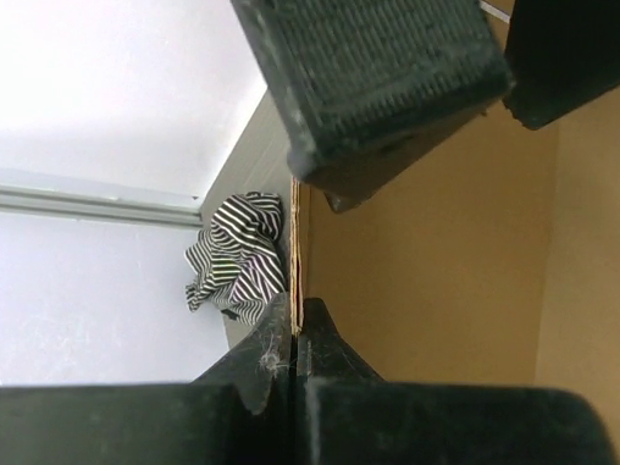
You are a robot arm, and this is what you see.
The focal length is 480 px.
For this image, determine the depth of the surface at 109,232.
Around 80.0cm.
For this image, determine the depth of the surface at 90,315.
Around 70.6cm.
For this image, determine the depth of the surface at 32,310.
Around 66.4cm.
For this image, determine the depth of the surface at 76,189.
Around 77.4cm.
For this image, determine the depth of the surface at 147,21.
Around 59.1cm.
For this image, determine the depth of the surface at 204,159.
Around 80.6cm.
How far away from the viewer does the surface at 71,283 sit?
Around 71.6cm.
